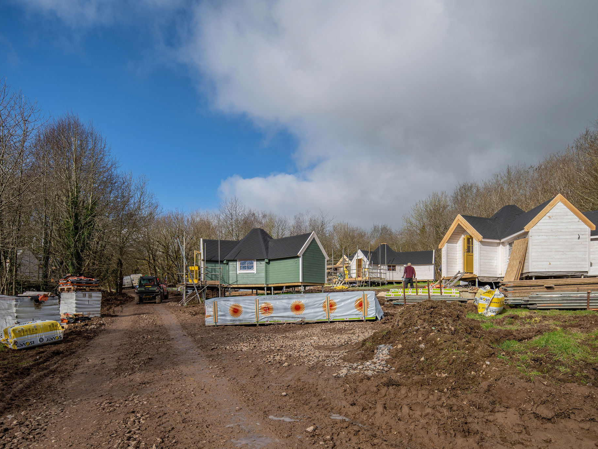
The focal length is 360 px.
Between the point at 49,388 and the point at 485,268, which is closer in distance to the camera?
the point at 49,388

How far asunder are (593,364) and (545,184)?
3612cm

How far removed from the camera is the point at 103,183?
107ft

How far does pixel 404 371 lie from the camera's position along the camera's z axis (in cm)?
738

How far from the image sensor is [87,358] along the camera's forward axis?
34.0 ft

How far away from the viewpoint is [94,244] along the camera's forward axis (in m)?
30.7

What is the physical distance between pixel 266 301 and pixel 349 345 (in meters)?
6.06

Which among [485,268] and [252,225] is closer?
[485,268]

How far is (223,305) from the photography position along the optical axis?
16342 mm

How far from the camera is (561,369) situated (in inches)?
248

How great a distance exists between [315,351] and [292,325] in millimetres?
5464

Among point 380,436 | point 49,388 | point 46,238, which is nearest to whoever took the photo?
point 380,436

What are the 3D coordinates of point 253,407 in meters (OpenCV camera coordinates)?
(-0.76, 3.09, 6.17)

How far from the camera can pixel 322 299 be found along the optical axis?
51.8 feet

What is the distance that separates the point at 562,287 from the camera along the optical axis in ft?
47.8

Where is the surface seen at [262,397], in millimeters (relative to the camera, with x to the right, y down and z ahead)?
(-662, 3159, 6658)

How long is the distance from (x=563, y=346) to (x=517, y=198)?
1523 inches

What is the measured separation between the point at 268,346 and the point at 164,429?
6.27 metres

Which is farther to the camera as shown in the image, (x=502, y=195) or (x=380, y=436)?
(x=502, y=195)

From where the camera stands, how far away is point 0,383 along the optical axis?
7776 mm

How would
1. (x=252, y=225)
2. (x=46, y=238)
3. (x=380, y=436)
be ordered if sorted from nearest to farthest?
(x=380, y=436) < (x=46, y=238) < (x=252, y=225)

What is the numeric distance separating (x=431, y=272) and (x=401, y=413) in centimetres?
3983

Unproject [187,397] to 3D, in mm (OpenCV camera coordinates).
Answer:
(-2044, 3167, 6761)
